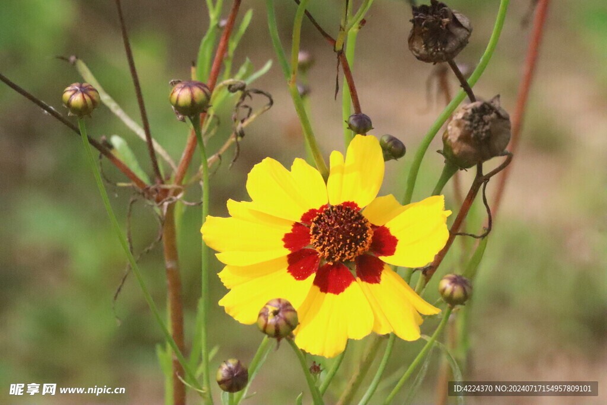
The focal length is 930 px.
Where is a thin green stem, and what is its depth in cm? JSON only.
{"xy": [131, 259], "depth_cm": 11.4}
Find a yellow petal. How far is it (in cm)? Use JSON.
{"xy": [261, 291], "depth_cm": 12.1}
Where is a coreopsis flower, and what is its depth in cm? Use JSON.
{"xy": [327, 249], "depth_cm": 12.7}
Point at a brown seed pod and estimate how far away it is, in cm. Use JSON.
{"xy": [476, 133], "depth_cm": 10.8}
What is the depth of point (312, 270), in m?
0.125
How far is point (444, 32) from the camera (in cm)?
10.9
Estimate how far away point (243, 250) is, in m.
0.122
